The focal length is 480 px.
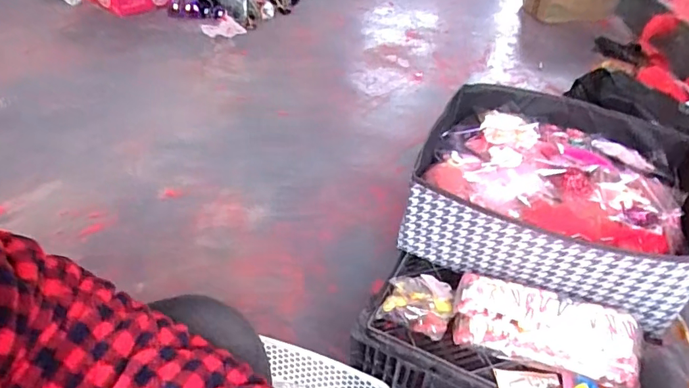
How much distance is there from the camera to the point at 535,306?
0.64m

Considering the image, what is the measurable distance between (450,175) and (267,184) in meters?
0.72

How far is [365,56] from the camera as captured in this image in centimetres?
189.2

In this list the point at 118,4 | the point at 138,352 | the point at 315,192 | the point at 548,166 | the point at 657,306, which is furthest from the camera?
the point at 118,4

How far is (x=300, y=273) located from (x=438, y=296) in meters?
0.41

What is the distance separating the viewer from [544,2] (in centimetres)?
203.0

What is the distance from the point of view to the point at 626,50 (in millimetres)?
1904

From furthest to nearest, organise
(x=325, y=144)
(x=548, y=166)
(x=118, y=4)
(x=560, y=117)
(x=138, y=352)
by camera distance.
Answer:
(x=118, y=4), (x=325, y=144), (x=560, y=117), (x=548, y=166), (x=138, y=352)

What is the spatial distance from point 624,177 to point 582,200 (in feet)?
0.35

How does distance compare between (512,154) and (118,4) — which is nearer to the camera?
(512,154)

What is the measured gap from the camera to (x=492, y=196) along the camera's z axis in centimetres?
67.8

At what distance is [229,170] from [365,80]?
1.960 ft

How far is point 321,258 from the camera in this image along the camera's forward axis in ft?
3.49

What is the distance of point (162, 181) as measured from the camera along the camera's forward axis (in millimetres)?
1228

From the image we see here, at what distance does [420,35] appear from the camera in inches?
77.25

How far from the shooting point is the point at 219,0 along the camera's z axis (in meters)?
2.32

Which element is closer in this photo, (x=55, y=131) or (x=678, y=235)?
(x=678, y=235)

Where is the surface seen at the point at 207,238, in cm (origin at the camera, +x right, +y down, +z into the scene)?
(-30.9, 10.0, 108.7)

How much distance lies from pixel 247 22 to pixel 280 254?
1.40 metres

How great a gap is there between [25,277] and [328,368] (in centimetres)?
56.4

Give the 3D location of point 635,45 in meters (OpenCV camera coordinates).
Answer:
(1.139, -0.580, 1.879)

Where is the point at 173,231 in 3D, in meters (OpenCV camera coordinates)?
(-0.395, 0.086, 1.112)

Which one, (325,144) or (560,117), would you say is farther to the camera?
(325,144)
